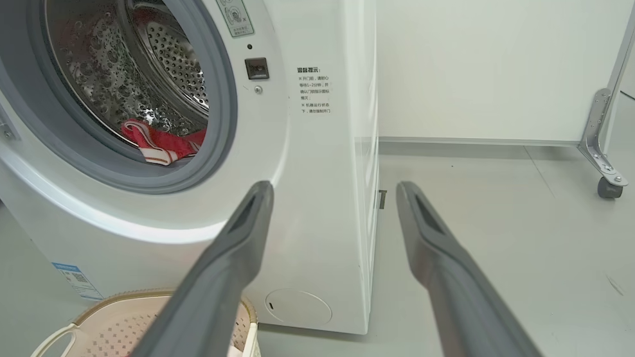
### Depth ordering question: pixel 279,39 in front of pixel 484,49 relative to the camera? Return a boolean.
true

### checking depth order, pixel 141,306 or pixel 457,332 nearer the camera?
pixel 457,332

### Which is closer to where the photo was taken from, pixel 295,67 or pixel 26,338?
pixel 295,67

